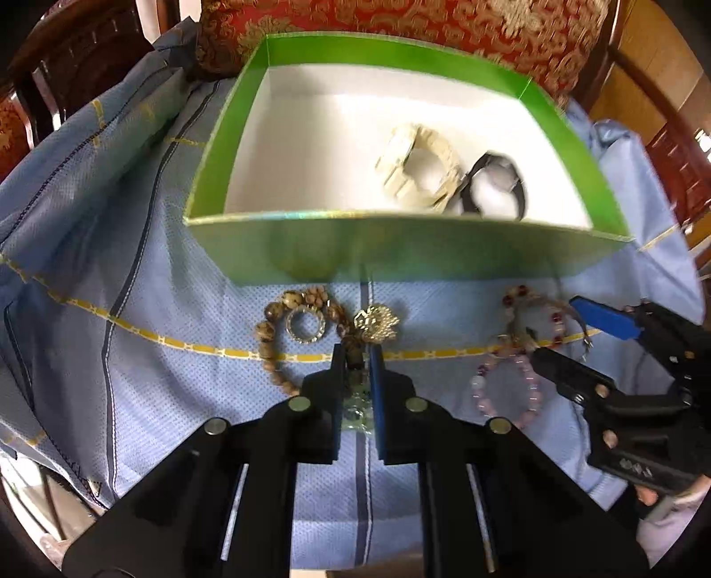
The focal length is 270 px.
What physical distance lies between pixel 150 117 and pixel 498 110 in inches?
13.45

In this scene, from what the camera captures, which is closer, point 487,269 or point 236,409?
point 236,409

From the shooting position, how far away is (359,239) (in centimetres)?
11.1

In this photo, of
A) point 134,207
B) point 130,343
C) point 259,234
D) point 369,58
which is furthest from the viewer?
point 369,58

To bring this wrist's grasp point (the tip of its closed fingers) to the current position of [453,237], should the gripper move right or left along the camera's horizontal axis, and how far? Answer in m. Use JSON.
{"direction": "right", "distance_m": 0.044}

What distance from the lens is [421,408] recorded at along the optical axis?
0.078 meters

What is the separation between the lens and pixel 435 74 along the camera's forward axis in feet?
0.660

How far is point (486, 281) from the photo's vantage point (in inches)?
6.82

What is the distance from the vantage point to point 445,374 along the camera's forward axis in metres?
0.148

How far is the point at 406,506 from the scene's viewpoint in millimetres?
110

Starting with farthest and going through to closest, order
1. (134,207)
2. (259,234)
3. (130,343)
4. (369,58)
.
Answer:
(369,58), (134,207), (130,343), (259,234)

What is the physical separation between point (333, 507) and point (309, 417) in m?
0.081

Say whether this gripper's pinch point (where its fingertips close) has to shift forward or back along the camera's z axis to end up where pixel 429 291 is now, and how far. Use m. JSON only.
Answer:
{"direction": "forward", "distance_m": 0.035}

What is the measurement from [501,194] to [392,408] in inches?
8.02

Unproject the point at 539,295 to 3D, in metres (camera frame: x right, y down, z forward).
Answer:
(0.142, 0.010, 0.175)

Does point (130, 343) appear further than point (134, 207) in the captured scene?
No

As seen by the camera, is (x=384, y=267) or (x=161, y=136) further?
(x=161, y=136)

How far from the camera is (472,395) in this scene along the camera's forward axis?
144 mm

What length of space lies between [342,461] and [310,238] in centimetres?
11.3

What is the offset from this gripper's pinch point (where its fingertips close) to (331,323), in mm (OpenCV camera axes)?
(-13, -12, 20)

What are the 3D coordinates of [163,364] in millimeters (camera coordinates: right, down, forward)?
(-111, 48, 125)

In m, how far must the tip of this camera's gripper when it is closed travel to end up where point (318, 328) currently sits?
0.027

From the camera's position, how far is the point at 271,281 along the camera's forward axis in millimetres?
148

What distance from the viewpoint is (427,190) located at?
19.1 cm

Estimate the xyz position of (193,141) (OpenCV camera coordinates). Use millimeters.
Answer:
(-138, -121, 180)

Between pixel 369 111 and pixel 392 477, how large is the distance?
0.285 meters

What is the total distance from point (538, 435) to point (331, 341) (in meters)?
0.158
